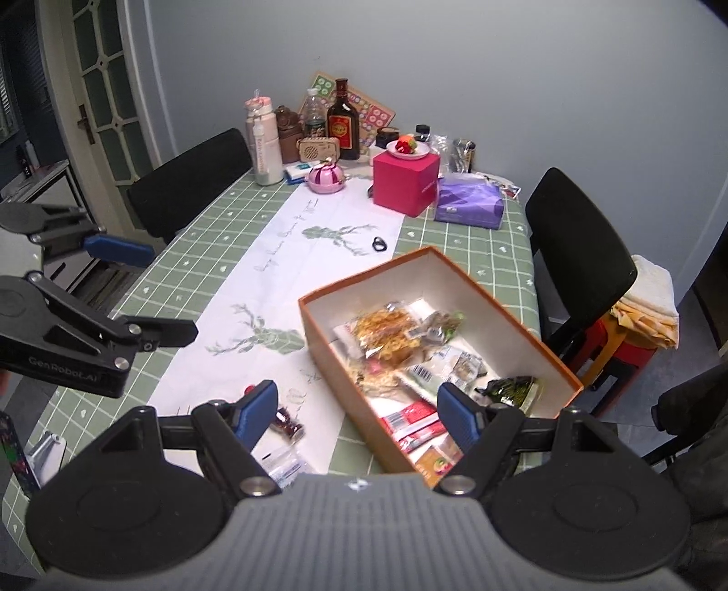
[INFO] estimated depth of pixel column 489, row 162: 87 cm
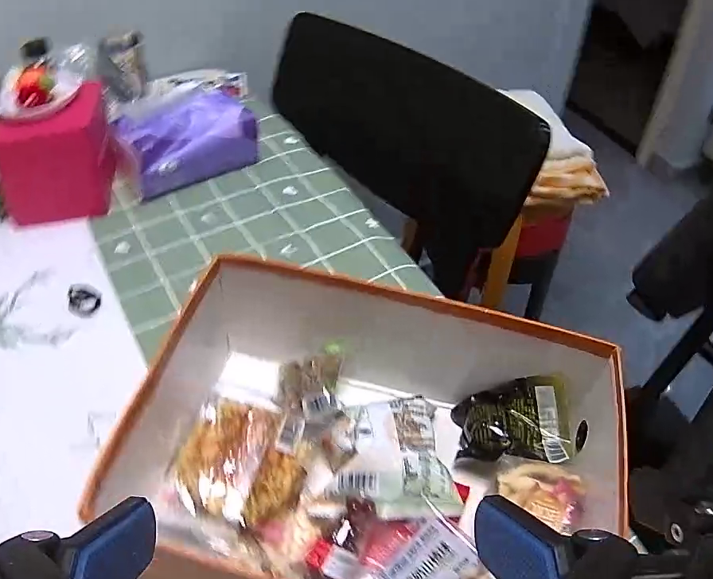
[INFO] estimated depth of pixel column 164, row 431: 36 cm
